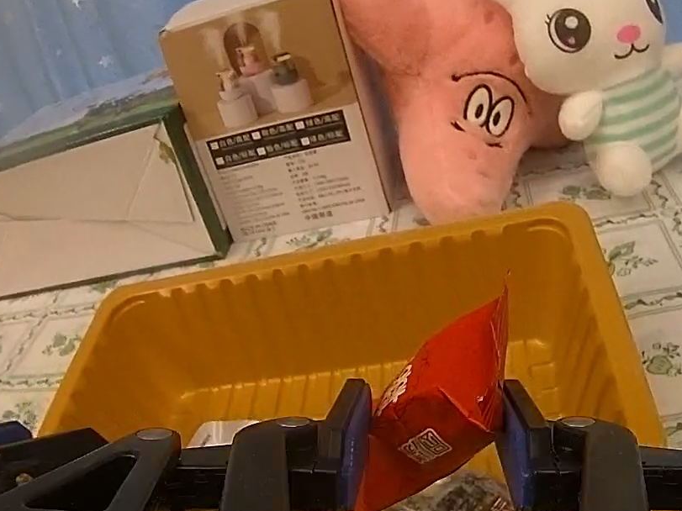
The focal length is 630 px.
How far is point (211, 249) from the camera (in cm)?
47.6
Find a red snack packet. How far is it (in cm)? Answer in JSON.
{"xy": [441, 412], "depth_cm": 12.5}
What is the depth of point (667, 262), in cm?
35.6
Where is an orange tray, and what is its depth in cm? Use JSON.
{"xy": [249, 339], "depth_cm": 33.4}
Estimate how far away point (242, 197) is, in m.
0.479
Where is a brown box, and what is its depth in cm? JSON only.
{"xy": [287, 116], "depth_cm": 44.1}
